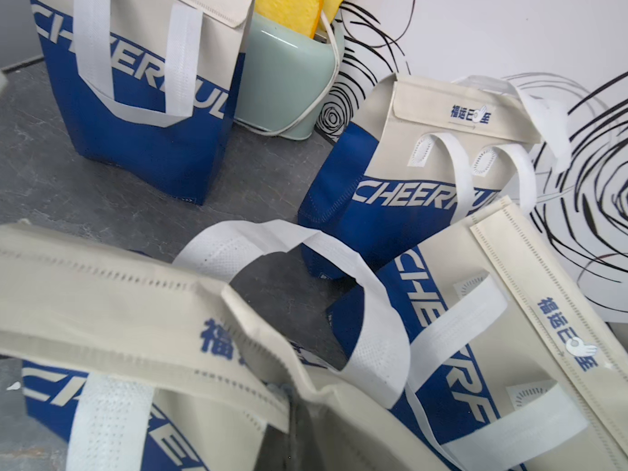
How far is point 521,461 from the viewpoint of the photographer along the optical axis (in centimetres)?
21.5

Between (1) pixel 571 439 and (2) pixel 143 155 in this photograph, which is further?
(2) pixel 143 155

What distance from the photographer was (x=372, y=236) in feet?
1.228

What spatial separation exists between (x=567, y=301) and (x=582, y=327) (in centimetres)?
1.9

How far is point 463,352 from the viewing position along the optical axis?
28.3cm

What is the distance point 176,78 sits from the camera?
25.1cm

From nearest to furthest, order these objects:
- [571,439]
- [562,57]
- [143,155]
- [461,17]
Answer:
[571,439] → [143,155] → [562,57] → [461,17]

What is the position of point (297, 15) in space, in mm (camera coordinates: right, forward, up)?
(-25, 429, 283)

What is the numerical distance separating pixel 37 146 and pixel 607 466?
0.656 meters

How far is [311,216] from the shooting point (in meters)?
0.458

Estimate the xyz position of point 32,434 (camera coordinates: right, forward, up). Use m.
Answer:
(-0.277, 0.269, -0.183)

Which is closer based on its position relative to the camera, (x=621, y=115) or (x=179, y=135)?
(x=179, y=135)

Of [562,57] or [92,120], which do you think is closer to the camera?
[92,120]

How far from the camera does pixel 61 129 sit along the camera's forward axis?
1.373 feet

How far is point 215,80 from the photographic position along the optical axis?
309 mm

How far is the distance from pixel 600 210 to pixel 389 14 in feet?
1.374

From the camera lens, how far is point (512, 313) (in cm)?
25.5

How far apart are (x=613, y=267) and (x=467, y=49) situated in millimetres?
398

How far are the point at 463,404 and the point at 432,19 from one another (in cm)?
46.8

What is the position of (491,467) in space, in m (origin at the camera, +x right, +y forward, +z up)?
(0.126, 0.225, -0.156)

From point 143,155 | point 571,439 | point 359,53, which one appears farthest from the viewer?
point 359,53

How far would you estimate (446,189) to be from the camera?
36.4 centimetres

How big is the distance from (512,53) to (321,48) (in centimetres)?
25.6
